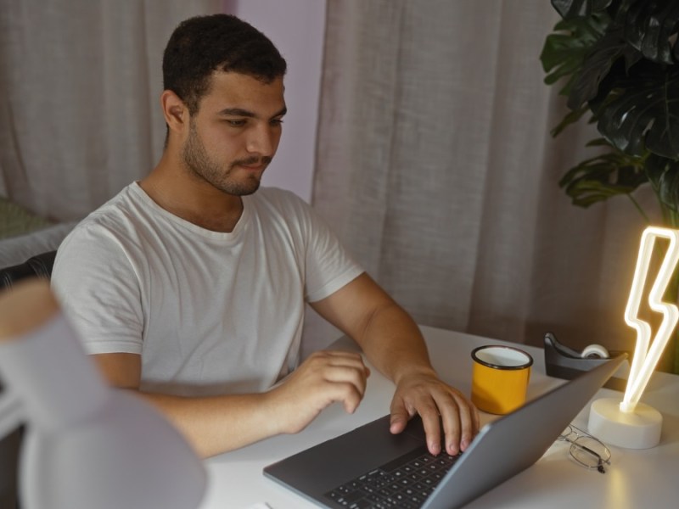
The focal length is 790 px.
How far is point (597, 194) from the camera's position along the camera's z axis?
6.46 feet

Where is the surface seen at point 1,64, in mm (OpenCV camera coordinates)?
(-972, -547, 2256)

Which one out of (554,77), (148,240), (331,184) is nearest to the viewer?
(148,240)

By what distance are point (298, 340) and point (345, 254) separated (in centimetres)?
21

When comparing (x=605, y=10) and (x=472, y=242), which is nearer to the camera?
(x=605, y=10)

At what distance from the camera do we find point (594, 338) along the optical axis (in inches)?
87.6

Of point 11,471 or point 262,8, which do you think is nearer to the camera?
point 11,471

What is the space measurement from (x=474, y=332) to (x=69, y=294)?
4.37 ft

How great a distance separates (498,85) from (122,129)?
1043 millimetres

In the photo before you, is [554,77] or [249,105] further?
[554,77]

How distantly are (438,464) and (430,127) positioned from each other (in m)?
1.20

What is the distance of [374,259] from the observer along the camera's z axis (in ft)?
7.03

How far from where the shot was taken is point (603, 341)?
221 centimetres

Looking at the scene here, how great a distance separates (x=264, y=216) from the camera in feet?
4.99

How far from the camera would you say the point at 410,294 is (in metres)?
2.19

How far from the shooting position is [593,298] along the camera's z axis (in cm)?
220

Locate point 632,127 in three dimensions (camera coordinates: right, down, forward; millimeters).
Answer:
(530, -229, 1419)

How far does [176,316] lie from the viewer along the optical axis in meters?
1.29

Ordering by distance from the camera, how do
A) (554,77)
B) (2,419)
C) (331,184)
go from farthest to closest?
(331,184) → (554,77) → (2,419)

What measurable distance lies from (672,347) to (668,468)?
80cm

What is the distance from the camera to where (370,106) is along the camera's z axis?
6.71ft

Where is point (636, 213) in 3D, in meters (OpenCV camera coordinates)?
(0.80, -0.11, 2.13)

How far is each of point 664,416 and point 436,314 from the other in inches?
37.5
